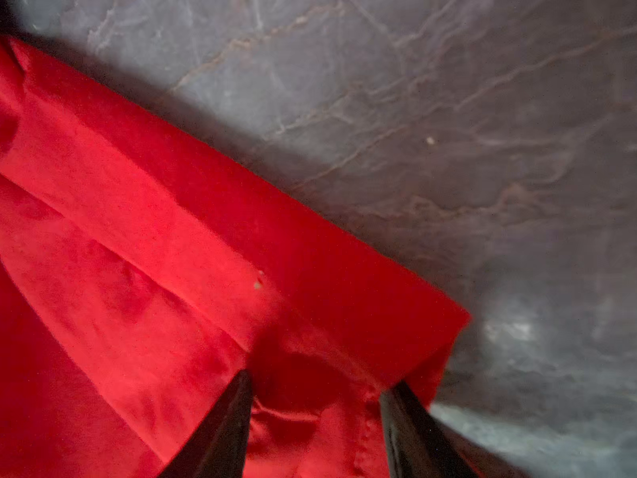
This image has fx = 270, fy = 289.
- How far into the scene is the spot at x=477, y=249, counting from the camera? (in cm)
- 7.8 centimetres.
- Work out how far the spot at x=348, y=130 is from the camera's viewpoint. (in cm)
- 8.0 centimetres.
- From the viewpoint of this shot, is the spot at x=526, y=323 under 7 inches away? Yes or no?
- Yes.
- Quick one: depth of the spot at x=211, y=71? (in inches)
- 3.5 inches.
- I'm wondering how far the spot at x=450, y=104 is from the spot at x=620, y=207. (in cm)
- 4.6 centimetres.
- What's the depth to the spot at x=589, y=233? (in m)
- 0.070 metres.
